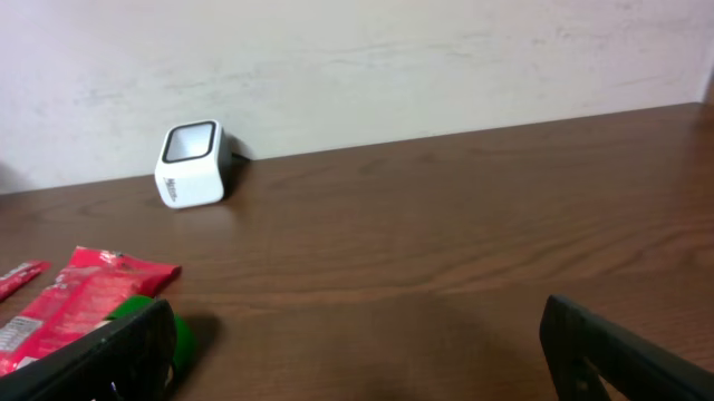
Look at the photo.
Query: how wide would u say the white cube scanner is
Result: Around 102 mm
Query: Does the white cube scanner or the package at (105, 276) sit farther from the camera?
Result: The white cube scanner
